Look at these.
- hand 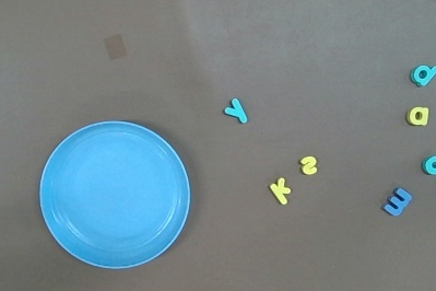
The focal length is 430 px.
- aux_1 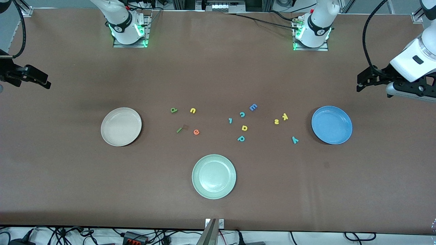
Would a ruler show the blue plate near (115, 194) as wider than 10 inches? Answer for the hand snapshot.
no
